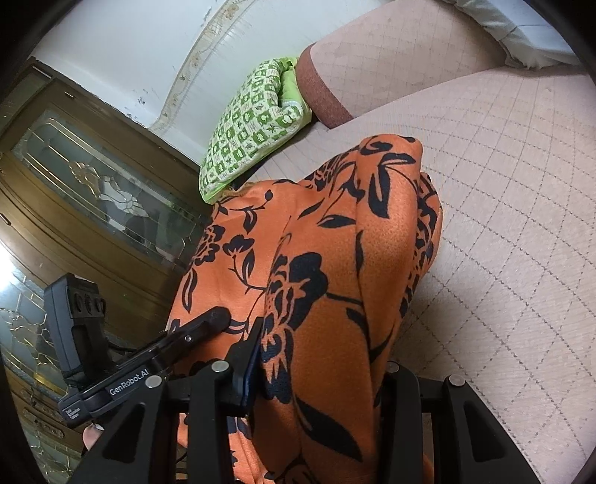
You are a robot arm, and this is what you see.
Could you estimate how far the spot at pixel (261, 381) is from the camera, in m? Just the number. -> 0.079
What's the spatial distance between the spot at pixel (251, 270) and the spot at pixel (158, 99), in m? Just the number. -> 1.152
Length of the straight line joining the spot at pixel (469, 180) and the spot at pixel (371, 277), in m? Just the number. -> 0.188
what depth is the spot at pixel (332, 262) at
I need it in m. Just the number. -> 0.072
